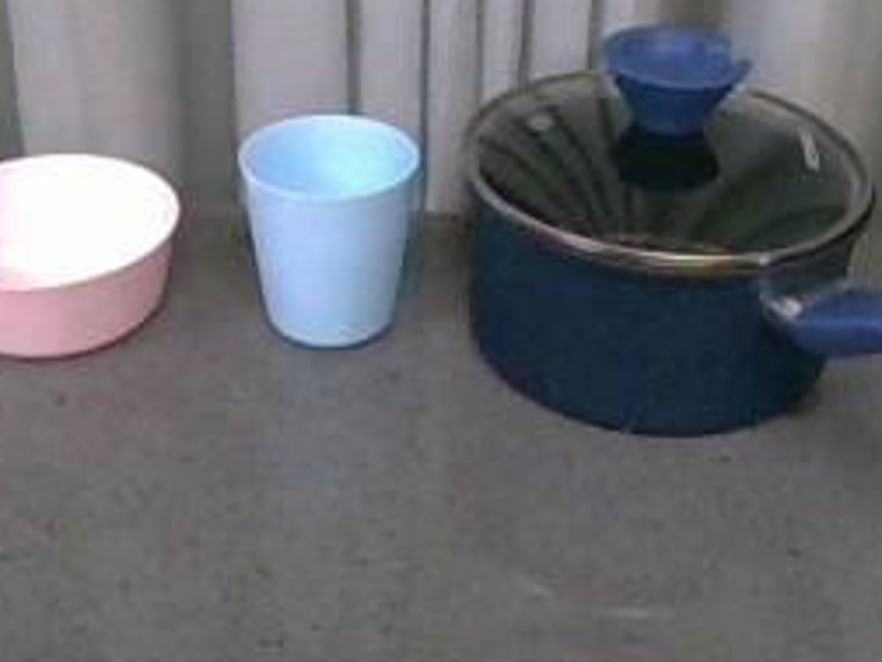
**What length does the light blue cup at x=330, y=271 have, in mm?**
104 mm

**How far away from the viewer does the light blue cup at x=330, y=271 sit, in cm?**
57.4 cm

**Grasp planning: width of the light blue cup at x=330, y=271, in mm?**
63 mm

